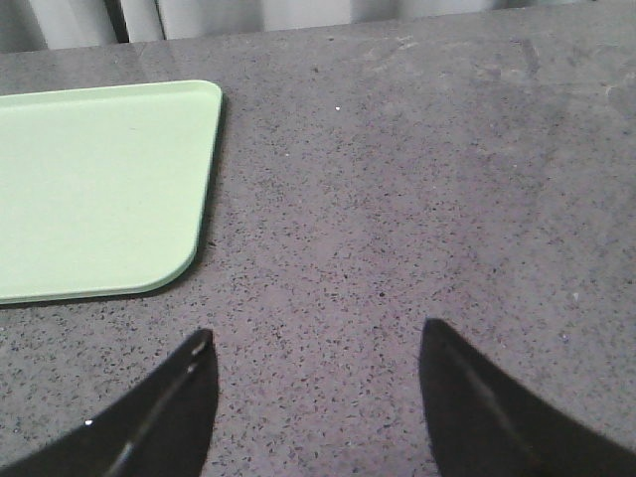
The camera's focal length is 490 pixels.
Depth reading at the point at <257, 42>? Report lengths in centimetres.
Answer: approximately 57.7 centimetres
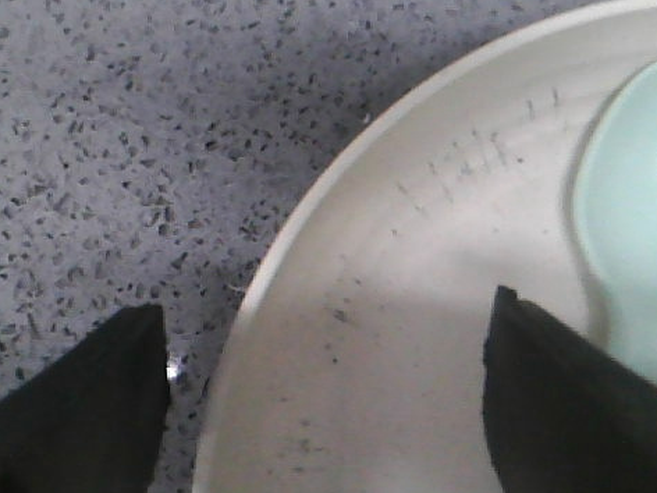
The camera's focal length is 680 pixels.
Depth reading at the point at <14, 301>? Report lengths in centimetres.
Answer: approximately 15.3 centimetres
